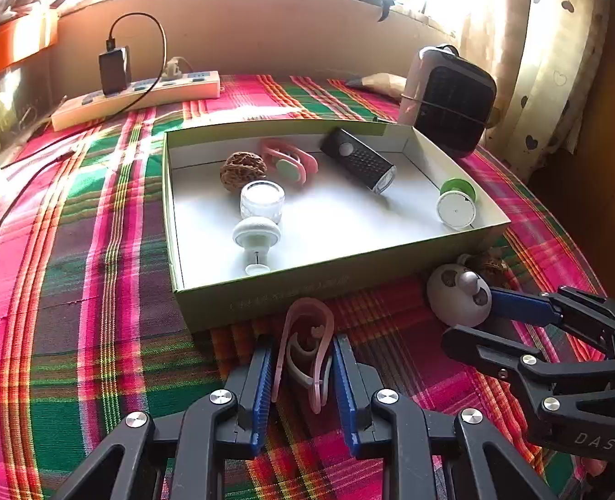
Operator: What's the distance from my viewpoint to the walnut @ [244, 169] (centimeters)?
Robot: Somewhere near 17 centimeters.
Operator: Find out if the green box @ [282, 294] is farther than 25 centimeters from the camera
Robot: No.
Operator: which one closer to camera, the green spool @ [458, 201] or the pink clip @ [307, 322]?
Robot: The pink clip.
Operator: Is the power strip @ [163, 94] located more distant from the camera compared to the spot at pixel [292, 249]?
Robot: Yes.
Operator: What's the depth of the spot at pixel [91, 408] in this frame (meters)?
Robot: Roughly 0.09 meters from the viewpoint.
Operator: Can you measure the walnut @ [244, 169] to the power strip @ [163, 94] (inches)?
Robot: Close to 10 inches.
